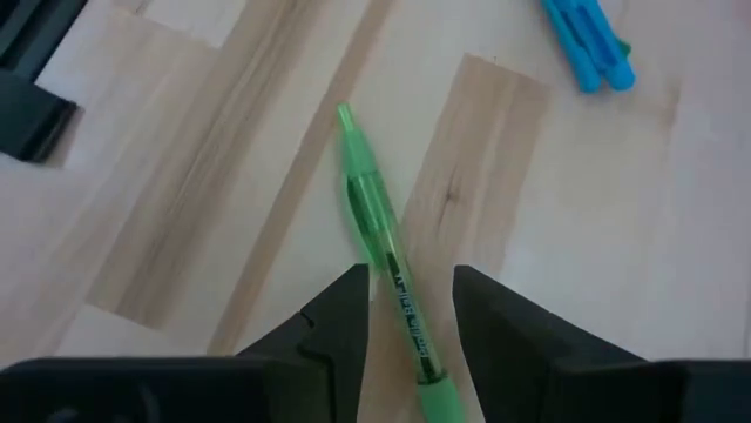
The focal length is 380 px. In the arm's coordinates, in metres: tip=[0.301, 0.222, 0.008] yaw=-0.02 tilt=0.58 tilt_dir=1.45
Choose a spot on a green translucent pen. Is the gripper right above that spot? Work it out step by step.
Green translucent pen: at (381, 254)
Spot straight below the gripper: (405, 282)
Offset right in the image ~ -0.008 m
Offset up in the image ~ 0.010 m
Image right, in the arm's axes = (cos(yaw), sin(yaw)) = (cos(-0.02), sin(-0.02)) = (1.000, -0.020)
Image up, in the arm's axes = (-sin(yaw), cos(yaw)) = (0.020, 1.000)
Move = offset right * image right + offset up * image up = -0.008 * (1.000, -0.020) + 0.010 * (0.020, 1.000) = (-0.008, 0.010) m
Target = tip + move = (0.301, 0.222) + (-0.008, 0.010) = (0.293, 0.232) m
Length of the move = sqrt((-0.008)**2 + 0.010**2) = 0.013 m
Lined up (within 0.02 m)? 0.013 < 0.02, so yes
